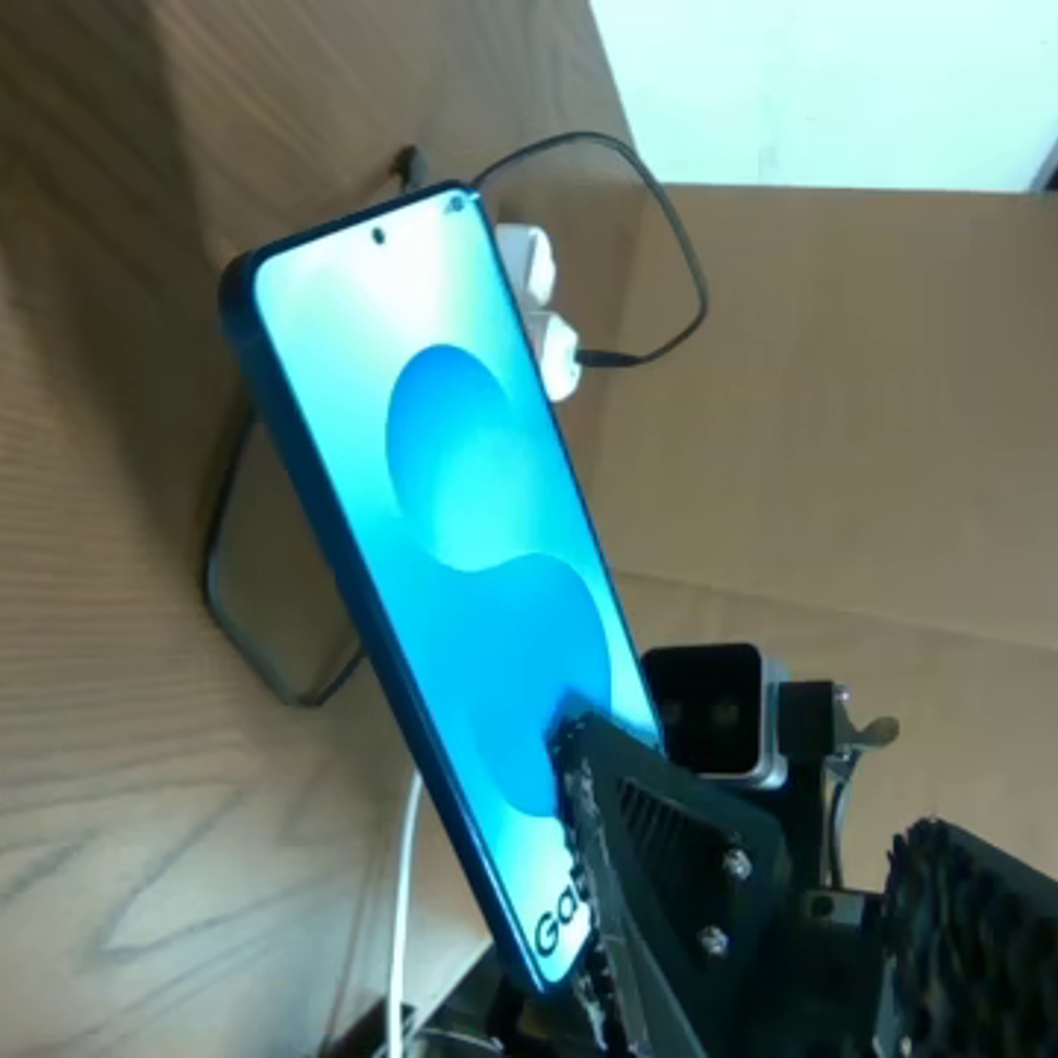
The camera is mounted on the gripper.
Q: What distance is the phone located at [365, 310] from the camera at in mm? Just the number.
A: 179
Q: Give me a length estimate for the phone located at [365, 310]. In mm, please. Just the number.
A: 157
